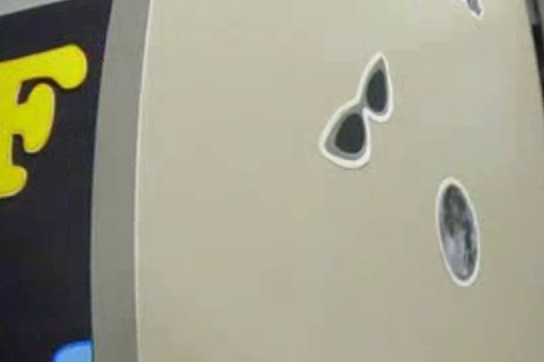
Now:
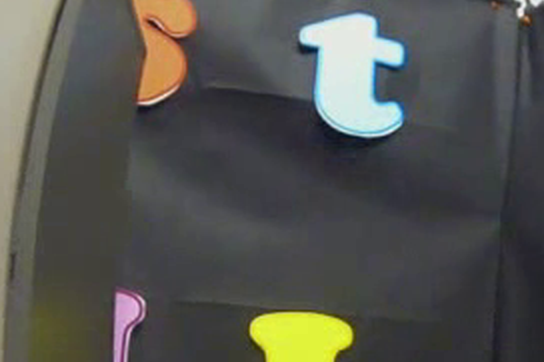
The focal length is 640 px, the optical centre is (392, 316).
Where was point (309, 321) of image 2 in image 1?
out of view
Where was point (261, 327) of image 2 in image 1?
out of view
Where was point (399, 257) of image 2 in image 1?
out of view
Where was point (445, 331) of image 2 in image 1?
out of view
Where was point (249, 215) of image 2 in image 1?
out of view
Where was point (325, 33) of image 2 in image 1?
out of view
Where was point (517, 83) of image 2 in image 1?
out of view
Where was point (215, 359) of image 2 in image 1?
out of view
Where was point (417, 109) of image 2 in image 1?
out of view
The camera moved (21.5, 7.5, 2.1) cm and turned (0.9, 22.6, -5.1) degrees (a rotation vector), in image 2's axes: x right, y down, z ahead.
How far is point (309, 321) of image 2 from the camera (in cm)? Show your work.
Match in image 1: out of view, so can't triangulate
Depth ≈ 94.8 cm
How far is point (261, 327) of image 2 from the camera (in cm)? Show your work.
Match in image 1: out of view, so can't triangulate
Depth ≈ 92.4 cm
